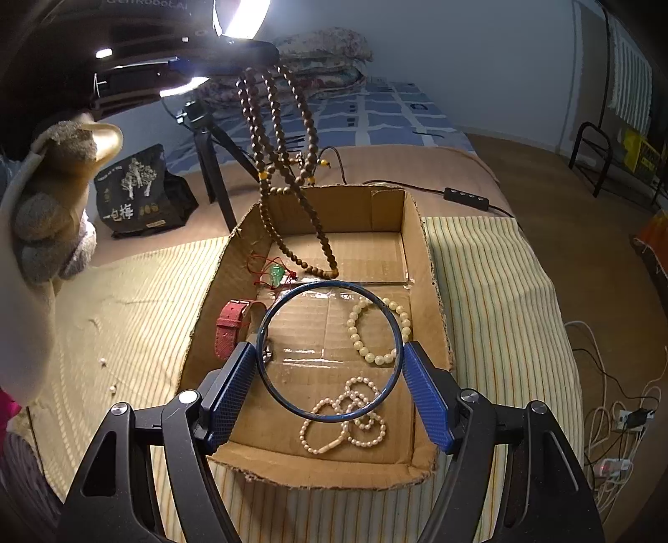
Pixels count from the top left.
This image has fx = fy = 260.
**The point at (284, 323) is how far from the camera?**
Maybe 236 millimetres.

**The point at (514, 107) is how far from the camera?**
Maybe 1017 millimetres.

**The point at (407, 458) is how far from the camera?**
Maybe 147 millimetres.

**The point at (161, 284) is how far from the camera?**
Maybe 301 millimetres.

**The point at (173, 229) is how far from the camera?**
Maybe 391 millimetres.

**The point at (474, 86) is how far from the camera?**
Maybe 1013 millimetres.

